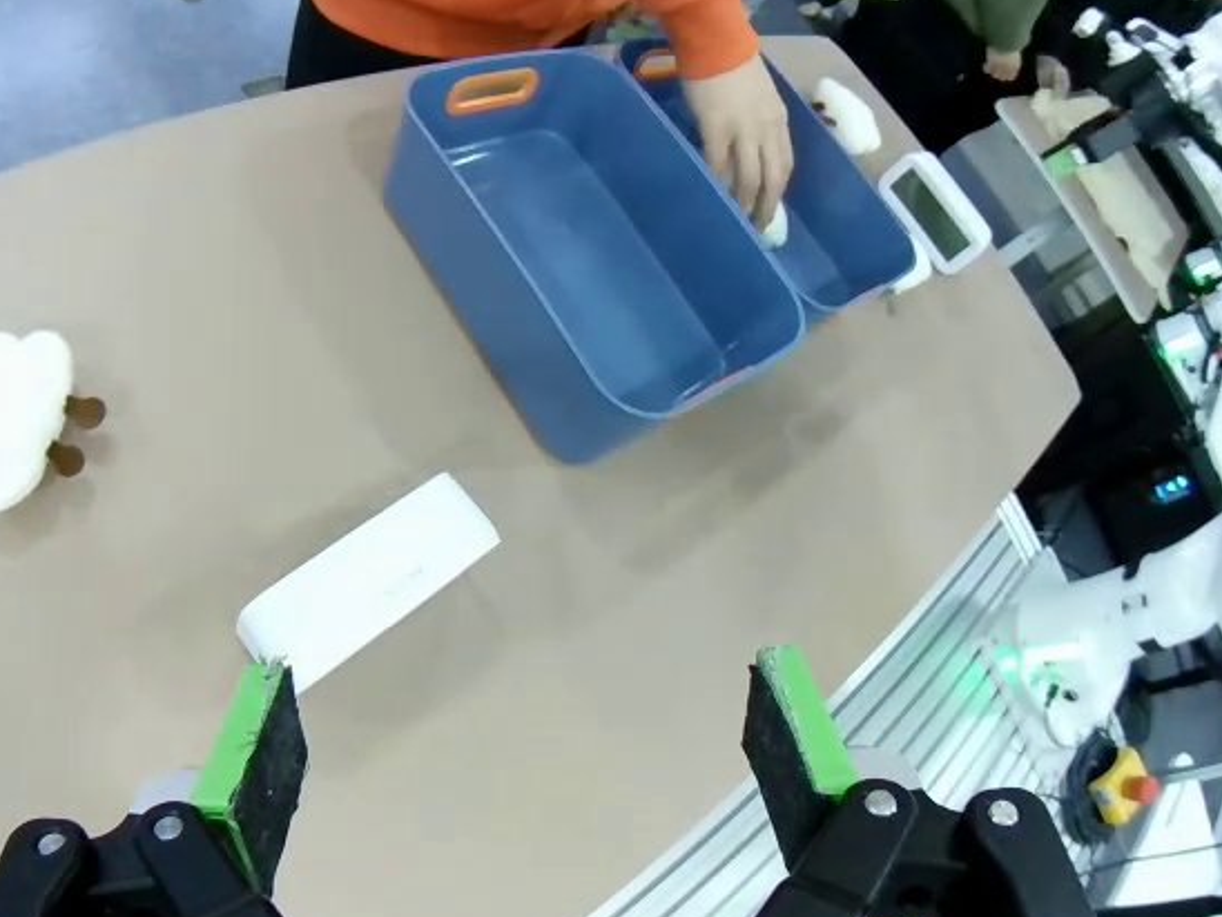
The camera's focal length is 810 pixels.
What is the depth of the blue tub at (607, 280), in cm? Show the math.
Actual span: about 29.3 cm
Edge pixels: (467, 63), (690, 405)
Span in the image = sqrt((690 - 467)^2 + (405 - 63)^2) = 408 px
Depth = focal length * actual span / span in the image = 810 * 29.3 / 408 = 58.2 cm
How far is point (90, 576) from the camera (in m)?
0.39
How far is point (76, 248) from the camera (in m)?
0.45
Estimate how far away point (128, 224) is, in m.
0.47
